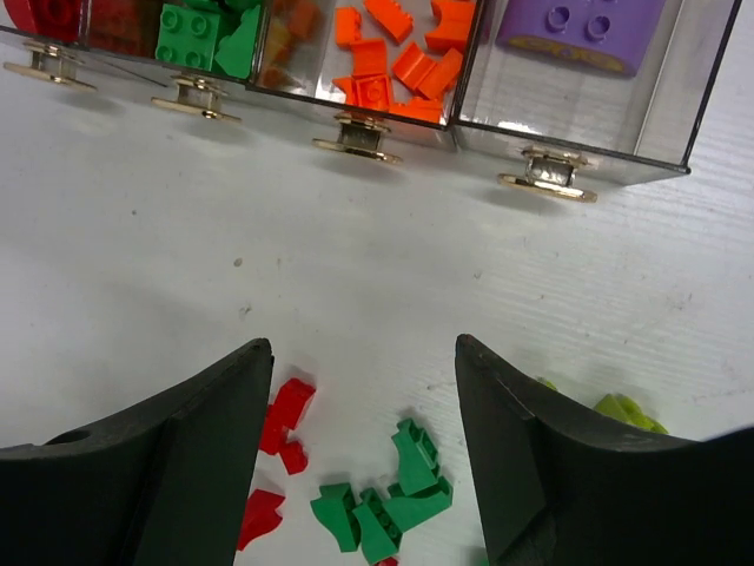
**How much more forward travel do the fingers need to be level with the purple curved brick at (606, 34)? Tell me briefly.**
4.4 inches forward.

**How much lateral travel brings the tool tip in line with the green brick at (192, 34)? Tell me briefly.**
Around 3.3 inches to the left.

**Is the separation between the thin green lego at (333, 507) and the tool tip below 13 inches? Reply YES or NO.**
YES.

**what's the side-to-side gap from the fingers to the purple curved brick at (606, 34)
Tell me briefly.**
It comes to 3.8 inches to the right.

